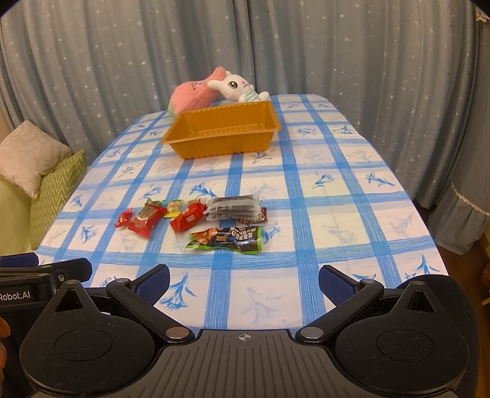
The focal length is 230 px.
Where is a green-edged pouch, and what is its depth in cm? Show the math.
Position in the image: (227, 239)
Edge pixels: (190, 241), (261, 240)
Apparent size = √((261 − 190)² + (241 − 240)²) = 71 px
True size ≈ 10.1 cm
Distance = focal length × true size / apparent size = 230 × 10.1 / 71 = 32.7 cm
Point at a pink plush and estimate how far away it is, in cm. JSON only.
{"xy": [191, 93], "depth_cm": 66.2}
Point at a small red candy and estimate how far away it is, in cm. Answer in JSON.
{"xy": [123, 217], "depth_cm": 38.0}
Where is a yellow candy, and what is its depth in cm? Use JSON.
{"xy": [173, 207], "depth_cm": 39.1}
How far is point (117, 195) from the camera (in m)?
0.47
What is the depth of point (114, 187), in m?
0.49
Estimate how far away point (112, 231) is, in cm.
38.1
